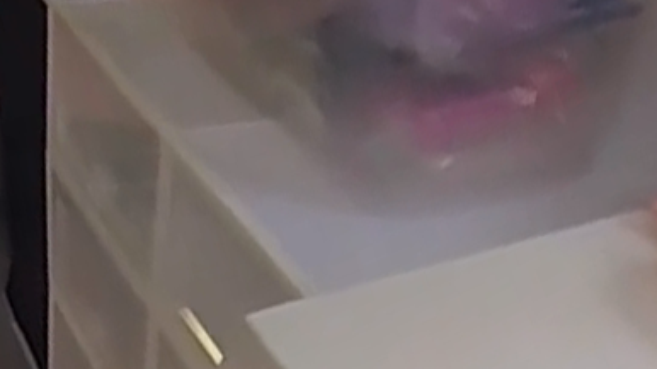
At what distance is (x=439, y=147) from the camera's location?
0.61 metres

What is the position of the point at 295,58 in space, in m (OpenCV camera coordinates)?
(-0.018, -0.070, 0.636)

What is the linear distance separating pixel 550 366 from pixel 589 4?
0.22 metres

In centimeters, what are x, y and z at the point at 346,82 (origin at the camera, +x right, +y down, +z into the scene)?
(1.0, -5.6, 63.1)

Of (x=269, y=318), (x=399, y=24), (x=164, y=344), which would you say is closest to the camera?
(x=269, y=318)

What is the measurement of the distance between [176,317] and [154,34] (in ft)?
0.72

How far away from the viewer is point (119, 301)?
79.1 centimetres

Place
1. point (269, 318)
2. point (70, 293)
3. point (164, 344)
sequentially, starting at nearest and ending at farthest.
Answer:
1. point (269, 318)
2. point (164, 344)
3. point (70, 293)

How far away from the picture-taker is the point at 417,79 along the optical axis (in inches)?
24.22

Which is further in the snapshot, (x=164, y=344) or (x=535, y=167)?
(x=164, y=344)

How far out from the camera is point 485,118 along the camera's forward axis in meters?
0.62

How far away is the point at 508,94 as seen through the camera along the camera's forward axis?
61.8cm

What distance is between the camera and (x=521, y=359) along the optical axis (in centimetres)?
45.1

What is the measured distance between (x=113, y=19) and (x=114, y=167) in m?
0.12

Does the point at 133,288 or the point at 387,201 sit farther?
the point at 133,288

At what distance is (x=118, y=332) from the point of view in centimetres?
81.8

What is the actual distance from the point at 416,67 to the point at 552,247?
0.14 meters

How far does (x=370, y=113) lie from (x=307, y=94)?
3.8 centimetres

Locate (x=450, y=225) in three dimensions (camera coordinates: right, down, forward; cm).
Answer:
(6.7, 2.3, 63.1)

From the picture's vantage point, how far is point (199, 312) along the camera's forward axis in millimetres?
672

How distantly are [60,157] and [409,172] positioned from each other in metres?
0.34

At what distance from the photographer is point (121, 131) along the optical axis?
743mm

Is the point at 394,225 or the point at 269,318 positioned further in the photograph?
the point at 394,225
